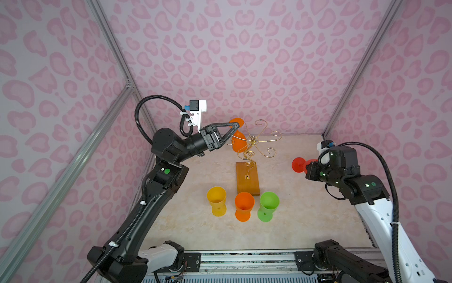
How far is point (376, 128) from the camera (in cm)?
85.1
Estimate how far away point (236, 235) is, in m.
0.824
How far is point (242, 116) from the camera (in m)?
1.145
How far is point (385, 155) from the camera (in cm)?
80.3
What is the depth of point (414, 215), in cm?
67.3
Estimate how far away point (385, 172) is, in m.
0.490
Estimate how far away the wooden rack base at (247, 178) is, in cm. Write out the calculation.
True span ≈ 12.2 cm
Edge pixels: (236, 179), (258, 178)
Span in pixels = √((258 - 236)² + (179 - 178)²) = 22 px
Focal length ≈ 180 px
Depth = focal length × true span / span in pixels = 180 × 12.2 / 22 = 99.8 cm
